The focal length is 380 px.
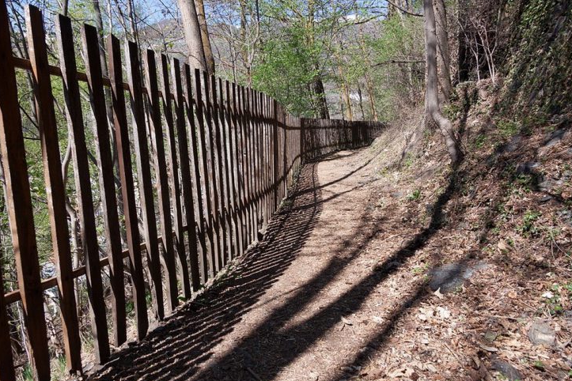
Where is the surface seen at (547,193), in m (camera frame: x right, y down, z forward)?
(2.62, 0.03, 3.81)

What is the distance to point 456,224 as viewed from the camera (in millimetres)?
4626

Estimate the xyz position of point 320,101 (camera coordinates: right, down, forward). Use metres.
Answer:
(2.27, -5.80, 24.92)

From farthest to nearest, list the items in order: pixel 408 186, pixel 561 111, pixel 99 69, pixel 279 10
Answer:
pixel 279 10 → pixel 408 186 → pixel 561 111 → pixel 99 69

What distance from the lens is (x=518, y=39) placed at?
721 cm

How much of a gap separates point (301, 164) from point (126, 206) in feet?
38.5

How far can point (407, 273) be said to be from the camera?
407 cm

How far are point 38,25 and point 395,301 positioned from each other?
11.1ft

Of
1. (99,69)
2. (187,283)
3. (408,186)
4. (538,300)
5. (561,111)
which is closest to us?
(99,69)

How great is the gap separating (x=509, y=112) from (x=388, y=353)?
4.74m

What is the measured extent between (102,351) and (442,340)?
240 centimetres

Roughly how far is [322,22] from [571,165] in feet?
61.8

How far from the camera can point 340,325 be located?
10.7 ft

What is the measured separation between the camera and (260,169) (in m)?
6.23

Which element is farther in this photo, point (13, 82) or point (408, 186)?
point (408, 186)

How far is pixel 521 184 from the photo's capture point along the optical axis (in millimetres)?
4180

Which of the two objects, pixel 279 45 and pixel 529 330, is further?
pixel 279 45

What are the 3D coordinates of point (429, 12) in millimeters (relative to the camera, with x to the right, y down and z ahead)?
(2352, -2914, 6234)

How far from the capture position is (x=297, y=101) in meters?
21.7

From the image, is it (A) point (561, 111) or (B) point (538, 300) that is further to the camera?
(A) point (561, 111)

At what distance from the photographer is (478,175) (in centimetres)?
510

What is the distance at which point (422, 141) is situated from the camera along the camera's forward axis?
783 cm

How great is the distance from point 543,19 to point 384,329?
6.05 metres
